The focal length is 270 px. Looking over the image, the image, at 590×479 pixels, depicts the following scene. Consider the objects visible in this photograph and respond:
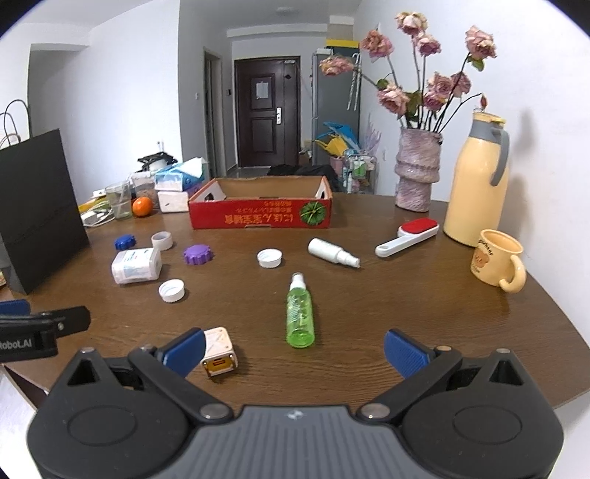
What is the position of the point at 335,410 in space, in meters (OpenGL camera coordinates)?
(0.009, -0.033, -0.057)

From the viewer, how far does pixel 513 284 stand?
36.5cm

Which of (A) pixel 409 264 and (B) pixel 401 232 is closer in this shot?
(A) pixel 409 264

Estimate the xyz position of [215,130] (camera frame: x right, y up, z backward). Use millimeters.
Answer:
(-1255, 2106, -3774)

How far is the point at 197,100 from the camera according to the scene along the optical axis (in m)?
2.899

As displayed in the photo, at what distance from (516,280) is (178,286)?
0.563 metres

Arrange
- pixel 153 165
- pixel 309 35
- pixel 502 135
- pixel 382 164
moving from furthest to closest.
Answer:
pixel 309 35, pixel 382 164, pixel 153 165, pixel 502 135

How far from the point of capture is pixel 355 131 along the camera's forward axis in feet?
9.721

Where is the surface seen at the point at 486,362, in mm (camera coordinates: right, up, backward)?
(63, -32, -71)

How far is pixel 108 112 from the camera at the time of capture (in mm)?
2357

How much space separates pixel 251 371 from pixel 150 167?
0.756 m

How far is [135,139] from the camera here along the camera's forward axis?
101.13 inches

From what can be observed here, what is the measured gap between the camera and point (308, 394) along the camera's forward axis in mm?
265

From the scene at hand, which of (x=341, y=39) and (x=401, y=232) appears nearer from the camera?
(x=401, y=232)

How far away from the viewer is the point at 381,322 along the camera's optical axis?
1.176 ft

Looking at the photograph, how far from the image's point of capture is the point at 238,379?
28.0cm

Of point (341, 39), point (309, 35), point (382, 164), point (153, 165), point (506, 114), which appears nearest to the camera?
point (506, 114)

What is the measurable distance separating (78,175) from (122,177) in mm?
866

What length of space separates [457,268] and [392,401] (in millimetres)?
512

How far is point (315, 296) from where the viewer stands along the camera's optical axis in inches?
16.10

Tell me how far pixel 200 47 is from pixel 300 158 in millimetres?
2610

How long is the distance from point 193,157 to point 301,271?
321.0 cm
